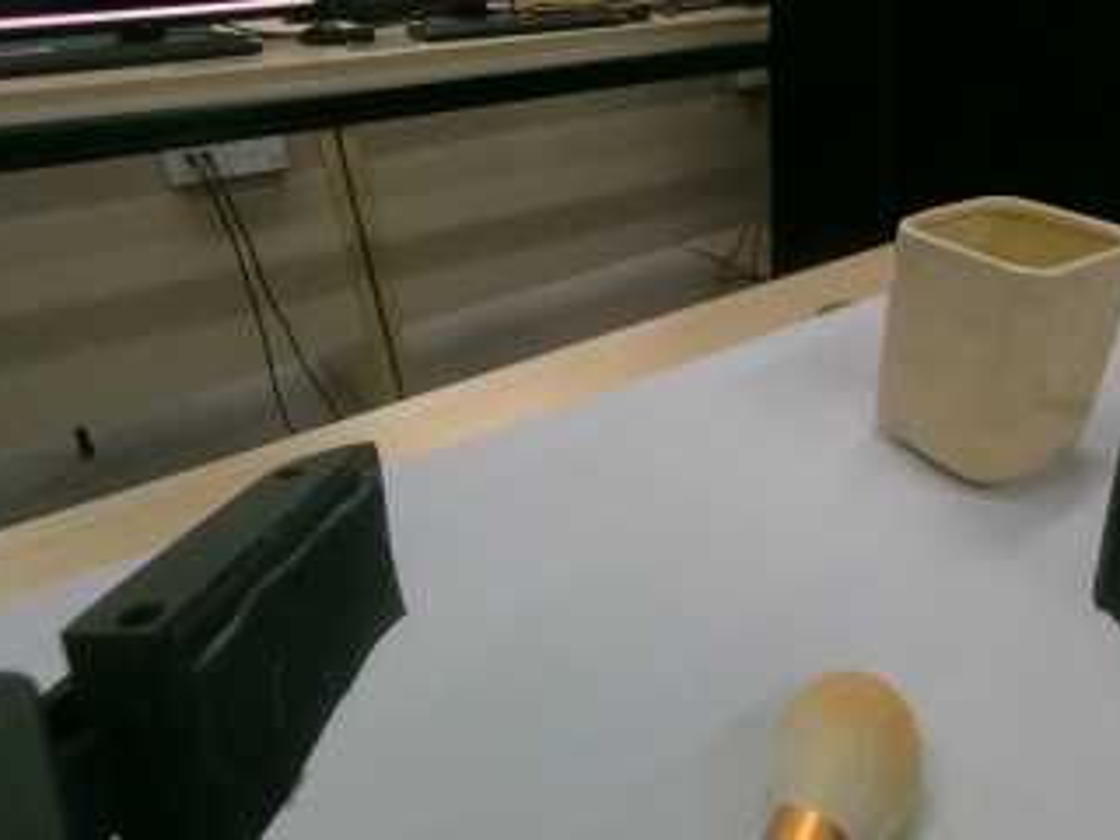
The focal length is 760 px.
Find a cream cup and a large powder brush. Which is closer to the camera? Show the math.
Cream cup: at (999, 330), depth ≈ 30.6 cm
Large powder brush: at (841, 747), depth ≈ 20.2 cm
Comparison: 20.2 < 30.6
Answer: large powder brush
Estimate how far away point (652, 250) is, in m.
1.782
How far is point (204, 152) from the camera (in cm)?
115.5
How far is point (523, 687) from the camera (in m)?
0.263
